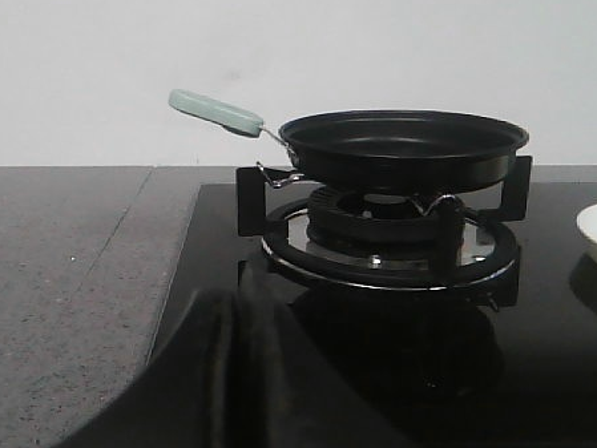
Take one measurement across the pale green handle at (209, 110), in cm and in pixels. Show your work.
Physical span: about 6.4 cm
Endpoints: (169, 96), (265, 131)
Span in the image = sqrt((265 - 169)^2 + (131 - 96)^2) = 102 px
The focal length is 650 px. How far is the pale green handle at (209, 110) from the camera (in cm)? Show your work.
Distance = focal length * physical span / span in the image = 650 * 6.4 / 102 = 40.8 cm
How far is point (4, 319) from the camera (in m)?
0.376
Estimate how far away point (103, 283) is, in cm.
42.2
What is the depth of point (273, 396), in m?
0.083
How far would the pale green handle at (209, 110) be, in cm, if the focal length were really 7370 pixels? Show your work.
Distance = focal length * physical span / span in the image = 7370 * 6.4 / 102 = 462.4 cm
